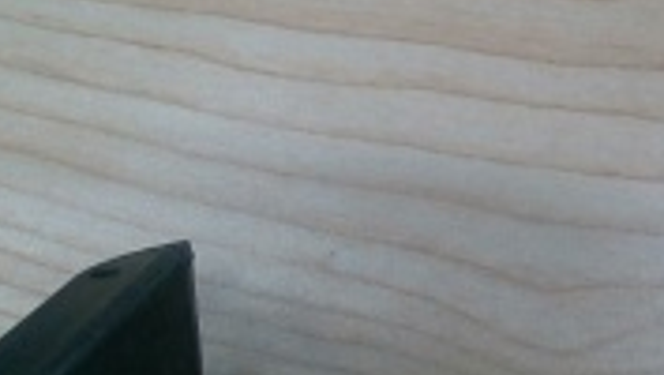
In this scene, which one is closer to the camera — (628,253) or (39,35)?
(628,253)

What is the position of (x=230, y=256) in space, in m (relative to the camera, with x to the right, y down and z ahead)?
(-0.014, 0.010, 0.115)

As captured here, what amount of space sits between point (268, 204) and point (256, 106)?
1.7cm

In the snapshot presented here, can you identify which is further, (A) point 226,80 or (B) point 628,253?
(A) point 226,80

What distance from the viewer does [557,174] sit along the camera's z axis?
11.5cm

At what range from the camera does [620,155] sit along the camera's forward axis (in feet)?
0.377

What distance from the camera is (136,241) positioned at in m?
0.119

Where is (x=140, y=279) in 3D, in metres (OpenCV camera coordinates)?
(-0.018, 0.009, 0.082)

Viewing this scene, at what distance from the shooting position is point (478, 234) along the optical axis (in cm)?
11.1

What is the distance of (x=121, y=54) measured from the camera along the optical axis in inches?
5.40

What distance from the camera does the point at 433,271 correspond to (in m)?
0.109

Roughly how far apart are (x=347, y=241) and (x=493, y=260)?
0.067 ft

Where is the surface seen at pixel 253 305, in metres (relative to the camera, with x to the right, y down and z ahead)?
(-0.010, 0.016, 0.110)

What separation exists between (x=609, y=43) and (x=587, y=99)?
0.012 m

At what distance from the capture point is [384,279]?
11.0 centimetres

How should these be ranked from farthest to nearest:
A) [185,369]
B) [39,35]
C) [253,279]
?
[39,35] → [253,279] → [185,369]

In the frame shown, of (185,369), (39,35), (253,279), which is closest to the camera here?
(185,369)

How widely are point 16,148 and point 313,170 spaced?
4.5 cm

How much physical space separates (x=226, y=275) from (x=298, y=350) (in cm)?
1.5

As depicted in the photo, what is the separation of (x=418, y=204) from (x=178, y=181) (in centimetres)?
3.5

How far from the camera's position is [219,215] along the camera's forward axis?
11.9 centimetres

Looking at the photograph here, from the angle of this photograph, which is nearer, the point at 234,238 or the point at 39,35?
the point at 234,238

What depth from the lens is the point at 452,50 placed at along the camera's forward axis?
129mm
